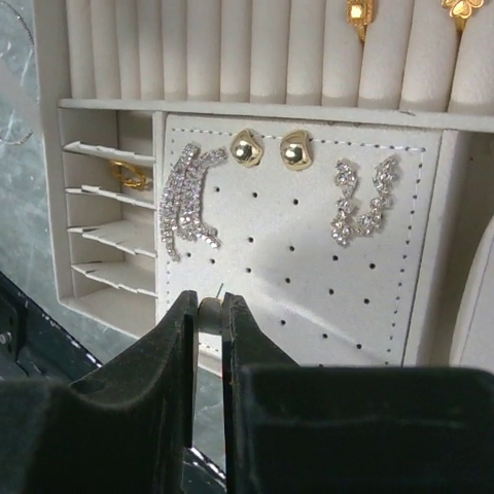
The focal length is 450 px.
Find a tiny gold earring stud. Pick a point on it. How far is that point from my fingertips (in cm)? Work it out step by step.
Where the fingertips would meet: at (215, 301), depth: about 14.9 cm
Tiny gold earring stud: at (295, 139), depth: about 14.6 cm
Ahead = object depth - fingertip depth = 14.6 - 14.9 = -0.3 cm
Right of the fingertips: about 2.6 cm
Down from the fingertips: about -5.3 cm
Distance = sqrt(ahead^2 + right^2 + down^2) = sqrt((-0.3)^2 + 2.6^2 + (-5.3)^2) = 5.9 cm
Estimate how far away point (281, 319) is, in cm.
16.4
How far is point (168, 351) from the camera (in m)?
0.092
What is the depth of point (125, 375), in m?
0.079
